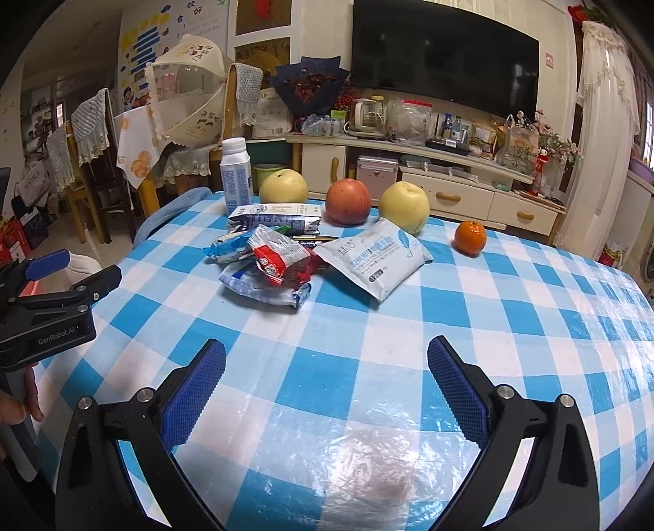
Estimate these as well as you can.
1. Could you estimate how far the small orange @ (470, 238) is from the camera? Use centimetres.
About 32.0 cm
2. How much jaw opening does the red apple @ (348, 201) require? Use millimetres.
About 70 mm
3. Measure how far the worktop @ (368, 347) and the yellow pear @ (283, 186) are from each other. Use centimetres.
About 27.0 cm
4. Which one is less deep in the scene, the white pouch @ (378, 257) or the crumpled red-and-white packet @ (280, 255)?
The crumpled red-and-white packet
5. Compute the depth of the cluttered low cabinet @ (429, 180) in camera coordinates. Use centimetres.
About 119.9 cm
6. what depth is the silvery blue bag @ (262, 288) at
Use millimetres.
About 231 mm
